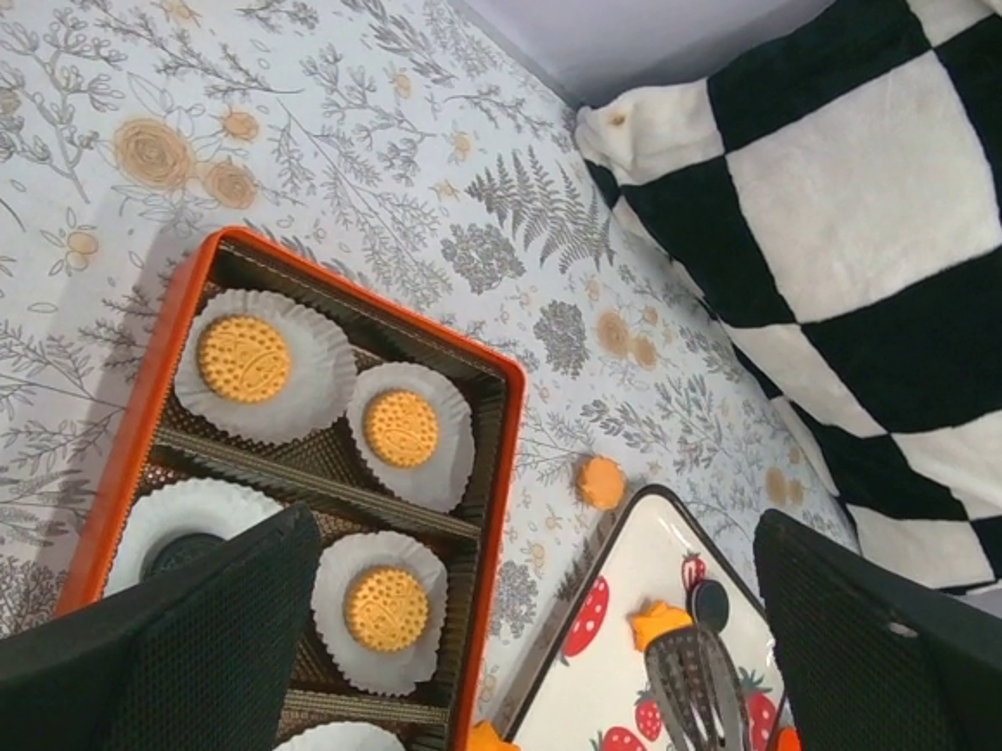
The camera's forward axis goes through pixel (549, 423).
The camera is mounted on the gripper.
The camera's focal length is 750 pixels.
Operator: How many mm is the golden round cookie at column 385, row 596 from the camera along each axis? The axes are x right, y down, z forward; give signed x, y, z.
Robot: (-94, 99, 426)
